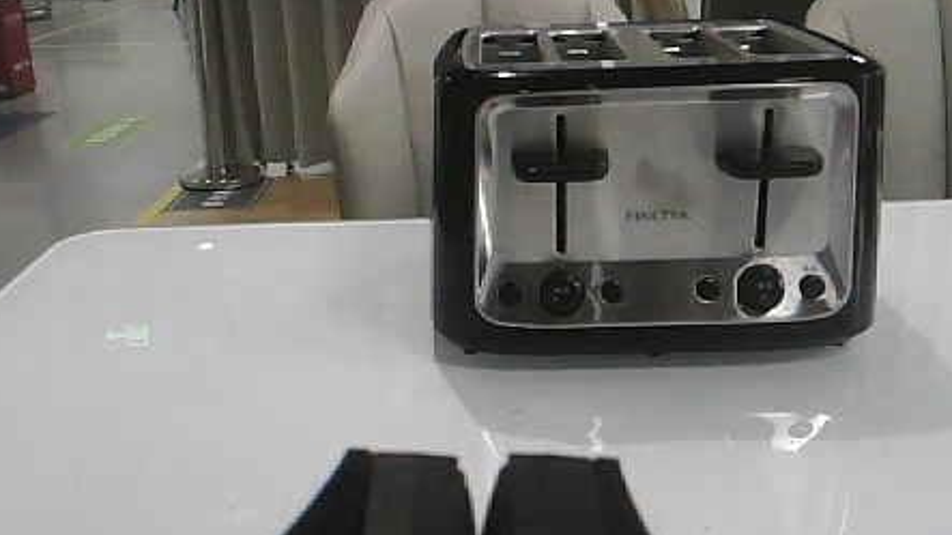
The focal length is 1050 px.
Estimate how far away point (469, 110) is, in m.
0.590
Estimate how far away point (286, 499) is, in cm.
50.2
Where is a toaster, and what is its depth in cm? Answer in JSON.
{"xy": [658, 188], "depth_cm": 60.4}
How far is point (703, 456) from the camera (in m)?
0.529
